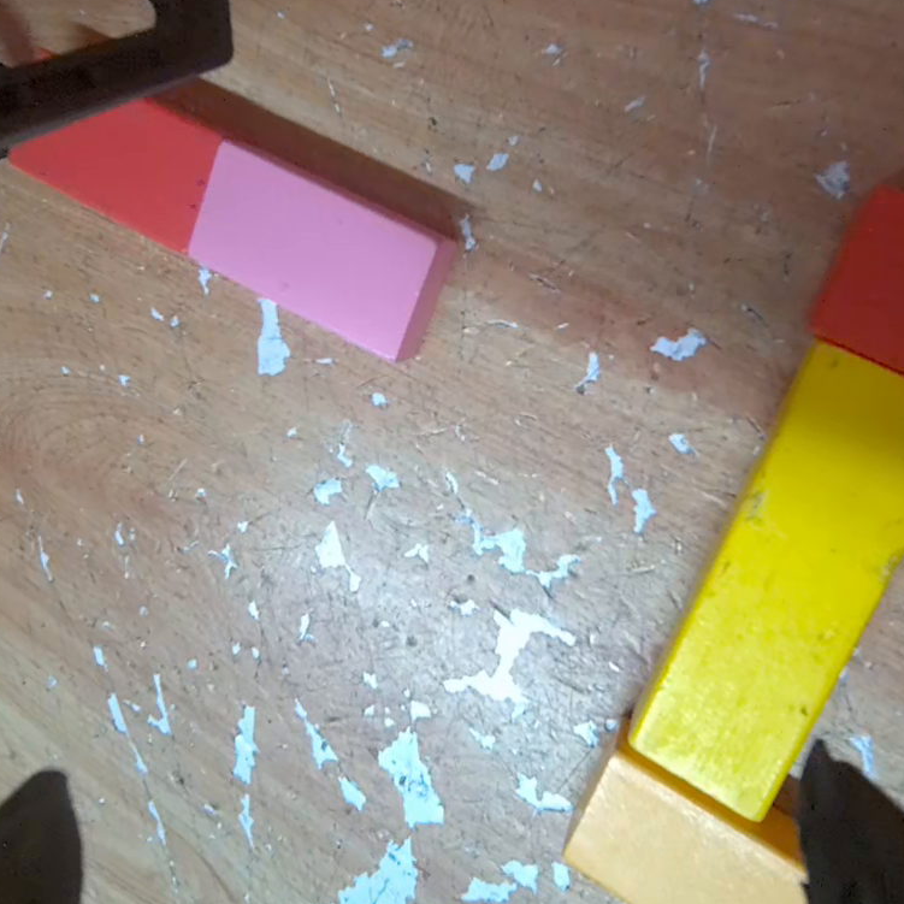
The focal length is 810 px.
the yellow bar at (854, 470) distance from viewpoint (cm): 16
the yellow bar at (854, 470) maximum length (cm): 9
